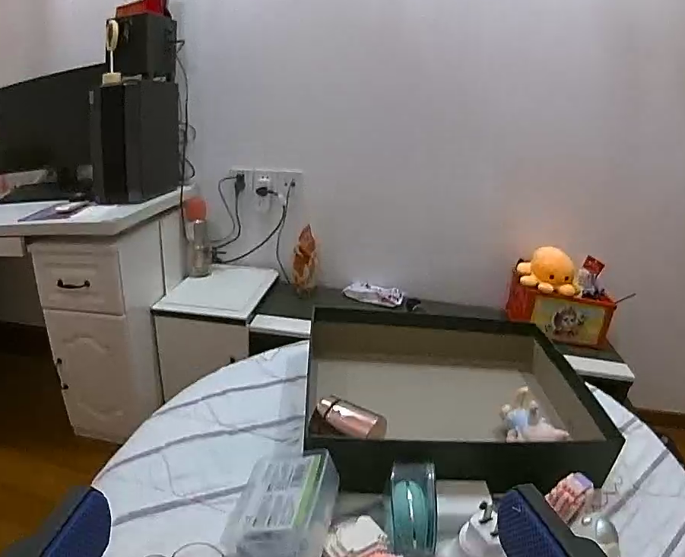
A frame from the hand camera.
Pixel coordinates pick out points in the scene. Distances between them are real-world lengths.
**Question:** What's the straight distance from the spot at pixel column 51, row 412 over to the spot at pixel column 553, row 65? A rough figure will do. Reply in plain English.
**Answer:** I'd say 2.1 metres.

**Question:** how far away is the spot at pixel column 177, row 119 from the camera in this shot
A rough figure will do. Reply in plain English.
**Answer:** 1.4 metres or so.

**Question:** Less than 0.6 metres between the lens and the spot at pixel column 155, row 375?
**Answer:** no

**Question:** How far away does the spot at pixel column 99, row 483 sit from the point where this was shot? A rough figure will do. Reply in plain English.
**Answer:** Around 0.3 metres.

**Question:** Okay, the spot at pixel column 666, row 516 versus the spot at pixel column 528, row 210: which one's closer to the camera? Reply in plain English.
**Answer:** The spot at pixel column 666, row 516.

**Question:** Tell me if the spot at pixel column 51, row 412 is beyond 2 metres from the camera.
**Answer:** no

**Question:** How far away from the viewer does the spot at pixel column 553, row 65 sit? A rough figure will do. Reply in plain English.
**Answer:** Looks like 1.3 metres.

